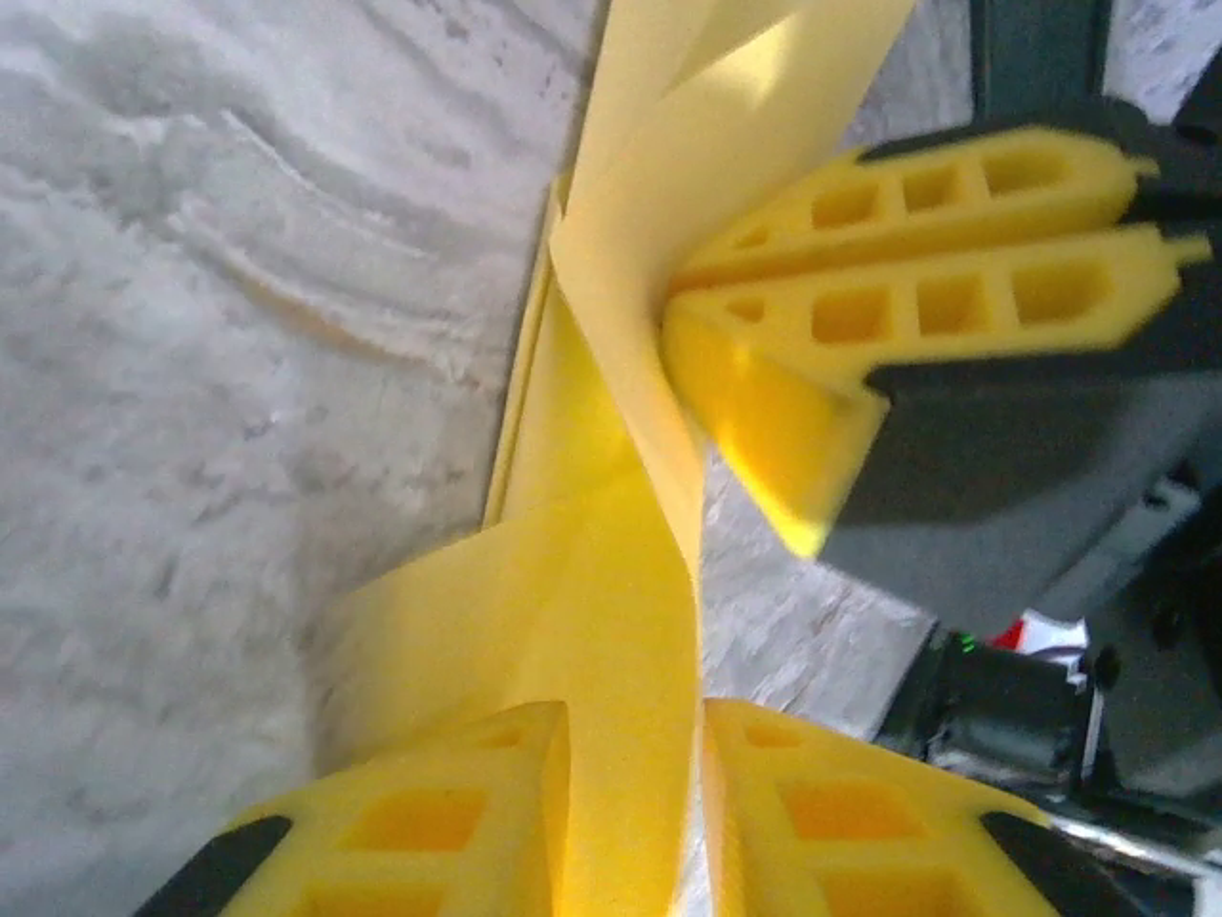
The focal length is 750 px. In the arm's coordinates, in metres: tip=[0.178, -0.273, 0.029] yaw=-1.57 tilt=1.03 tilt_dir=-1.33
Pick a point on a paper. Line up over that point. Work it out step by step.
Paper: pixel (592, 574)
Where the gripper would land: (537, 706)
Error right in the image ~ 0.012 m
Error up in the image ~ 0.015 m
Image right, in the arm's axes = (cos(yaw), sin(yaw)) = (cos(-1.57), sin(-1.57)) = (0.001, -1.000)
Image up, in the arm's axes = (-sin(yaw), cos(yaw)) = (1.000, 0.001)
Move = error right * image right + error up * image up = 0.012 * (0.001, -1.000) + 0.015 * (1.000, 0.001) = (0.015, -0.012) m
New position = tip + move = (0.178, -0.273) + (0.015, -0.012) = (0.193, -0.285) m
Length of the move = sqrt(0.015**2 + (-0.012)**2) = 0.019 m
Lined up to begin with (within 0.02 m)? 0.019 < 0.02, so yes
